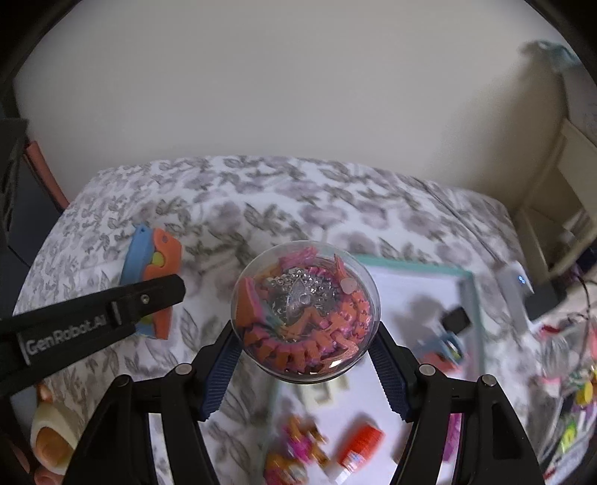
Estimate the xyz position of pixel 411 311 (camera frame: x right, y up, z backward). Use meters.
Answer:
(0.133, -0.059, -0.255)

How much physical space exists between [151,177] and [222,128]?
224 millimetres

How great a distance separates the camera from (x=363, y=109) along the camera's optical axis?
0.342m

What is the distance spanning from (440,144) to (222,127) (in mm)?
457

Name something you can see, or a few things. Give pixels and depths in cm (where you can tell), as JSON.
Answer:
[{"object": "red-capped tube", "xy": [360, 446], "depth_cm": 16.2}, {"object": "clear plastic dome container", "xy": [305, 313]}]

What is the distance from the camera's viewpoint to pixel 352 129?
1.238 feet

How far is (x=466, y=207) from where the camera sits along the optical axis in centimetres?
35.5

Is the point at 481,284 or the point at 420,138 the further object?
the point at 420,138

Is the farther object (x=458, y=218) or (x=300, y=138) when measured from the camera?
(x=300, y=138)

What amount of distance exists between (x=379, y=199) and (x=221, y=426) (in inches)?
15.63

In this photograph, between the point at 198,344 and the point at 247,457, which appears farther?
the point at 198,344

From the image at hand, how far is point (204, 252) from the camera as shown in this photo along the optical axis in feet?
1.050

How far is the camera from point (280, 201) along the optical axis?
0.365 m

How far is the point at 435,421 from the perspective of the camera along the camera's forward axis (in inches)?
1.80

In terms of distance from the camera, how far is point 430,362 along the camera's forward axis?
0.190 m

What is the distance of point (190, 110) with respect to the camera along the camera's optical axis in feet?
1.289

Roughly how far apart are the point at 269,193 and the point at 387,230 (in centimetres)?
20.3

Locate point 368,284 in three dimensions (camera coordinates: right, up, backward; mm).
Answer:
(32, -10, -108)
